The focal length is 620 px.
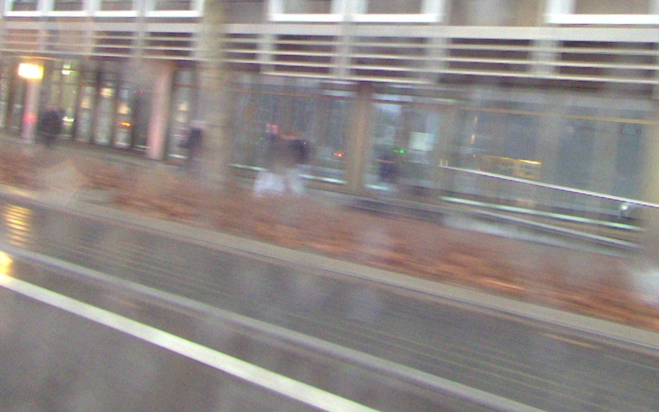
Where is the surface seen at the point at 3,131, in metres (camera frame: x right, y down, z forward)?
(-15.27, -3.41, 30.09)

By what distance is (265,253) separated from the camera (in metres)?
8.34

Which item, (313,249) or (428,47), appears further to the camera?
(428,47)

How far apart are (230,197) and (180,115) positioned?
1096 centimetres

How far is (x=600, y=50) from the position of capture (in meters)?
12.0

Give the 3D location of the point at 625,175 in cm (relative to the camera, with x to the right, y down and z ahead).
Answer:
(992, -98, 2006)

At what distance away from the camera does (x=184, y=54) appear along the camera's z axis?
64.6ft

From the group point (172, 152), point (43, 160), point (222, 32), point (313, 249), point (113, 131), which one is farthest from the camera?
point (113, 131)

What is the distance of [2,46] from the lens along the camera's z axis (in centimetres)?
2327

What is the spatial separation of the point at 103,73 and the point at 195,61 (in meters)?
10.6

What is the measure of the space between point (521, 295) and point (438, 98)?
9.90 m

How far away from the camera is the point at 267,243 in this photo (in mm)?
9144

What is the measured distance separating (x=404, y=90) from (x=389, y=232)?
7.42m

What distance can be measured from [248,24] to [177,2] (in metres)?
4.35

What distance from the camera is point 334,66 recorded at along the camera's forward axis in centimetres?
1544

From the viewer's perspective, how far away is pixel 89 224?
961 centimetres

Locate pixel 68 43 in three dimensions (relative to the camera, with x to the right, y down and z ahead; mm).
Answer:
(-8801, -5315, 21351)

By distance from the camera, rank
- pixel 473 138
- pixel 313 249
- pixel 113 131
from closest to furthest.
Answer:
1. pixel 313 249
2. pixel 473 138
3. pixel 113 131

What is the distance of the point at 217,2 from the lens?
10624mm

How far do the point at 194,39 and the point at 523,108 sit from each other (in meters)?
9.62

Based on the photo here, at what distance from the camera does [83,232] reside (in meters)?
9.09

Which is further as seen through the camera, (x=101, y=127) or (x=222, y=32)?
(x=101, y=127)

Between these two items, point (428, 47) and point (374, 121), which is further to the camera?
point (374, 121)
